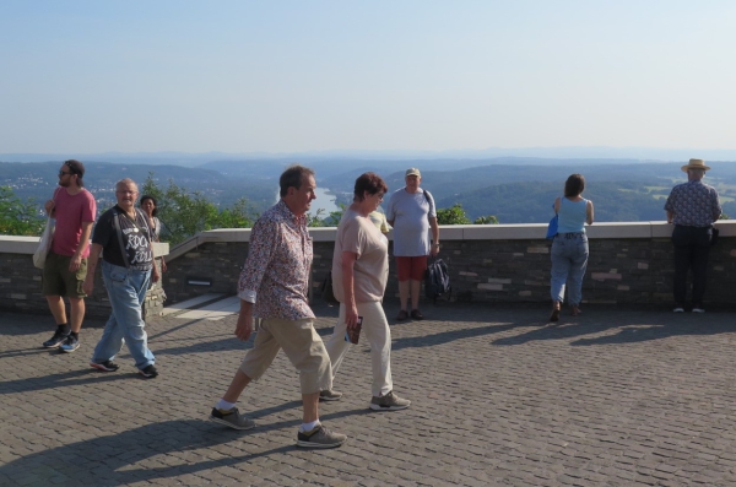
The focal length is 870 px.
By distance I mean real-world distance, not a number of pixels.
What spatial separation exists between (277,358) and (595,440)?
10.4 ft

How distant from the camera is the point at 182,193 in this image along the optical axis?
5988 cm

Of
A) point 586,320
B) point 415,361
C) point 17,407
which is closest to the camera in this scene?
point 17,407

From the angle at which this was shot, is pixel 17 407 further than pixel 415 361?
No

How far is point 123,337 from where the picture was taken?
23.6 feet

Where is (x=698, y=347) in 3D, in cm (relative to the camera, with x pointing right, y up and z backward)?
(297, -94, -783)

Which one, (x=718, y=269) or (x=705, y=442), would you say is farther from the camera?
(x=718, y=269)

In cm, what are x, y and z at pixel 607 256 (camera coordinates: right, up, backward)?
(282, -16, -1024)

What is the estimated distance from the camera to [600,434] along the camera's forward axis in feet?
17.5

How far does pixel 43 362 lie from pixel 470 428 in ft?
13.4

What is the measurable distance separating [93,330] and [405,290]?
3326 millimetres

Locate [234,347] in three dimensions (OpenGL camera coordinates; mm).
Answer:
(-1254, -982, -8219)

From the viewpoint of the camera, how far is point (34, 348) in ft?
27.0

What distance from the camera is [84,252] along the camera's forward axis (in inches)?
305

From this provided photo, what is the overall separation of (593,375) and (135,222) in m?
3.83

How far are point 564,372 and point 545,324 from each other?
2170mm

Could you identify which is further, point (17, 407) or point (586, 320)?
point (586, 320)

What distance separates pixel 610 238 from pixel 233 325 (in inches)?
175

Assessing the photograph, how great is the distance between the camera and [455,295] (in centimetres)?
1072

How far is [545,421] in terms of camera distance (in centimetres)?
566

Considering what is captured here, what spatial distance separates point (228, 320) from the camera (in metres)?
9.70

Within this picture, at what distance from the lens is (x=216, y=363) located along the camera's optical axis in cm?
754

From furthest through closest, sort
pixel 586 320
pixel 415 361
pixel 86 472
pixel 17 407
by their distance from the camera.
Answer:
pixel 586 320, pixel 415 361, pixel 17 407, pixel 86 472
